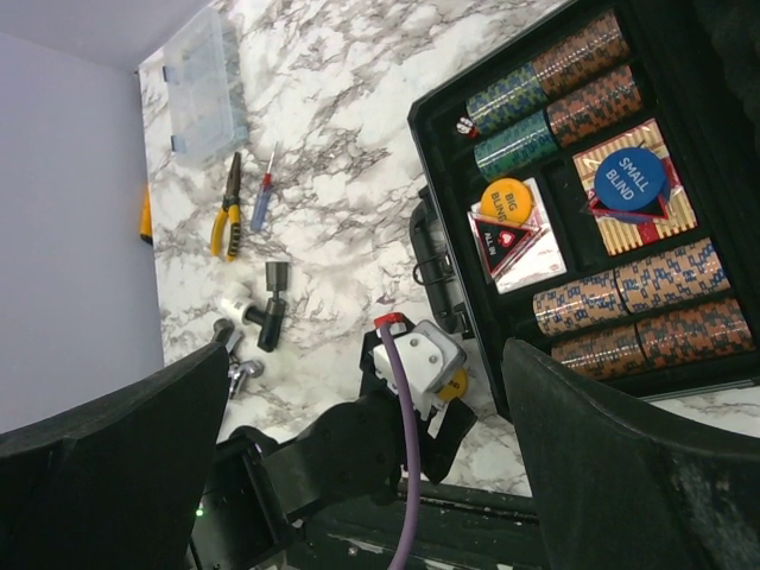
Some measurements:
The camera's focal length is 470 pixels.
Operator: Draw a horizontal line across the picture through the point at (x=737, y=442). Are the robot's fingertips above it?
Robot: Yes.
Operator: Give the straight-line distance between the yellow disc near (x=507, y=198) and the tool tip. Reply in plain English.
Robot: The distance separating the yellow disc near (x=507, y=198) from the fingertips is 12.5 inches.
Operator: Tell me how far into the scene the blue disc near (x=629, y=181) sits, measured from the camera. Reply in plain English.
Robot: In this image, the depth of the blue disc near (x=629, y=181) is roughly 13.8 inches.
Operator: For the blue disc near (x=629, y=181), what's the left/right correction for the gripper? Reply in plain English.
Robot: The left/right gap between the gripper fingers and the blue disc near (x=629, y=181) measures 7.7 inches to the right.
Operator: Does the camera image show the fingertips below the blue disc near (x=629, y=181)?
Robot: Yes.
